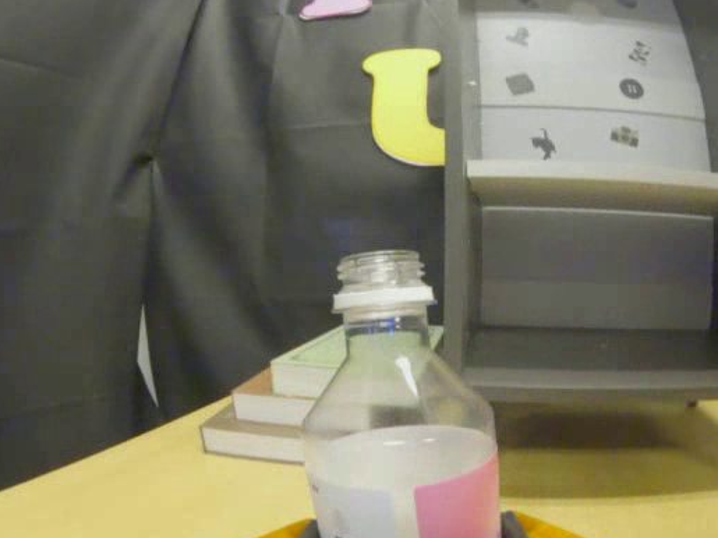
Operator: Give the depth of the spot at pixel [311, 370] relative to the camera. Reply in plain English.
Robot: The distance between the lens and the spot at pixel [311, 370] is 509 mm.
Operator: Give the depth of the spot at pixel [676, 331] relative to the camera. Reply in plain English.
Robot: The distance between the lens and the spot at pixel [676, 331] is 527 mm.
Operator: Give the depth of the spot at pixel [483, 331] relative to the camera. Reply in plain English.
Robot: The distance between the lens and the spot at pixel [483, 331] is 593 mm.
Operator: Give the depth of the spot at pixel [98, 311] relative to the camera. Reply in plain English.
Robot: The distance between the lens and the spot at pixel [98, 311] is 867 mm.
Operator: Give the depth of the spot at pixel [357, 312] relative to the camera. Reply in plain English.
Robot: The distance between the lens and the spot at pixel [357, 312] is 130 mm.
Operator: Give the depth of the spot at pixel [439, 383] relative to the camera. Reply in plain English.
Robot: The distance between the lens and the spot at pixel [439, 383] is 118 mm.
